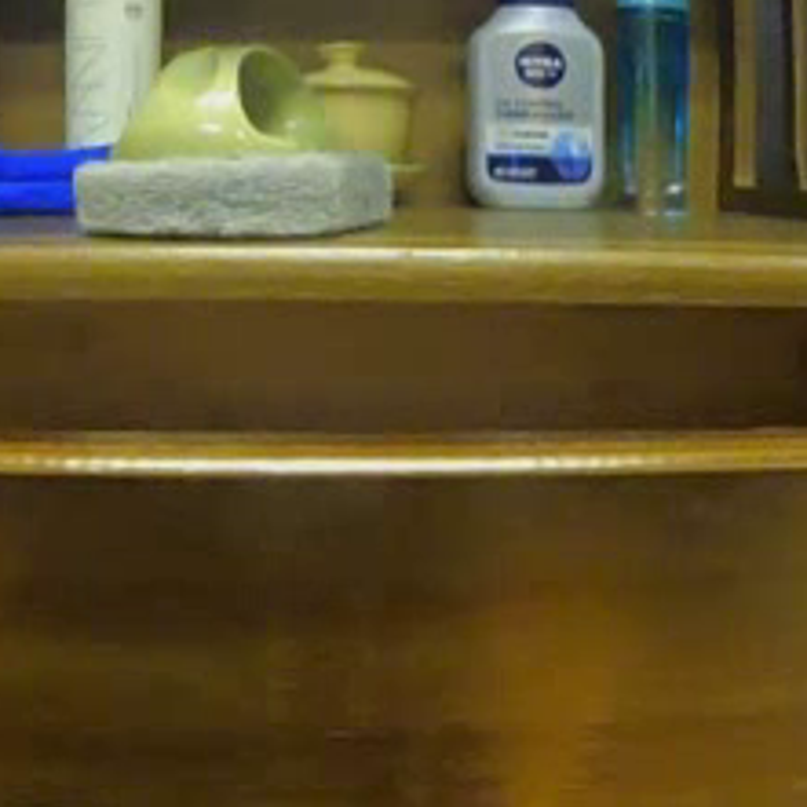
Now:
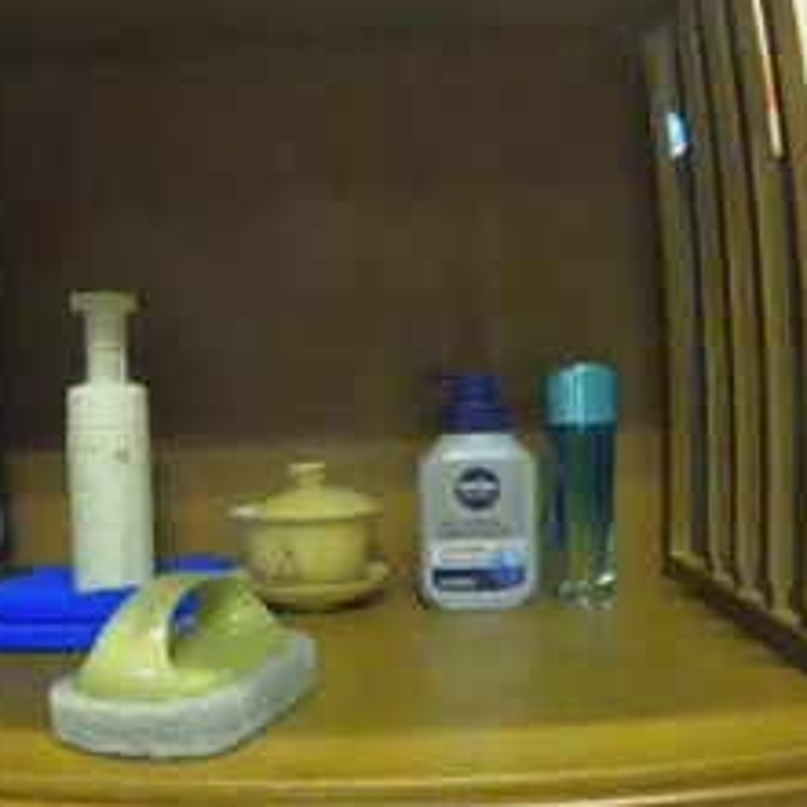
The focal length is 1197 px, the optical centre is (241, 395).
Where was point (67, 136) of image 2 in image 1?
out of view
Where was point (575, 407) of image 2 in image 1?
out of view
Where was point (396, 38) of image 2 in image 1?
out of view
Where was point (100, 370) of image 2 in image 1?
out of view
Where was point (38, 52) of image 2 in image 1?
out of view
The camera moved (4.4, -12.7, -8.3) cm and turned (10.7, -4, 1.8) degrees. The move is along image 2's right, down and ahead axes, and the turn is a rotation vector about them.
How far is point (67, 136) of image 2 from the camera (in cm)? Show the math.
Match in image 1: out of view, so can't triangulate
Depth by eye ≈ 72.8 cm
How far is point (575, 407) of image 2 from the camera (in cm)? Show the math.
Match in image 1: out of view, so can't triangulate
Depth by eye ≈ 59.9 cm
